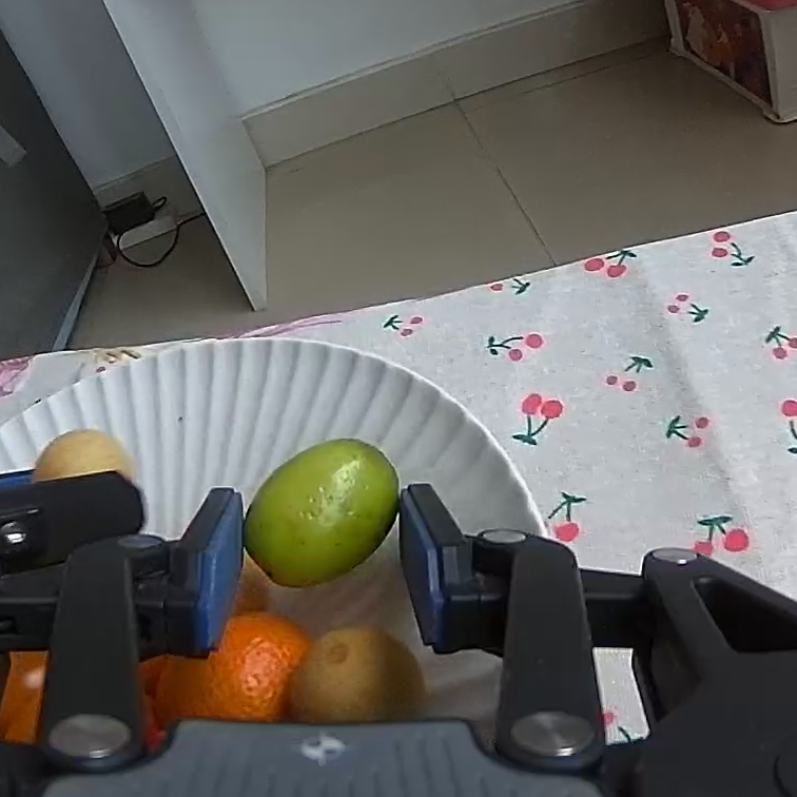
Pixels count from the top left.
**Question:** Quick check: width of the green fruit seen at (323, 510)?
**Answer:** 31 millimeters.

**Question:** Which is further off, the white ribbed plate or the green fruit seen at (323, 510)?
**Answer:** The white ribbed plate.

**Question:** How far is the white ribbed plate seen at (206, 415) to the green fruit seen at (323, 510)?
**Answer:** 93 millimeters.

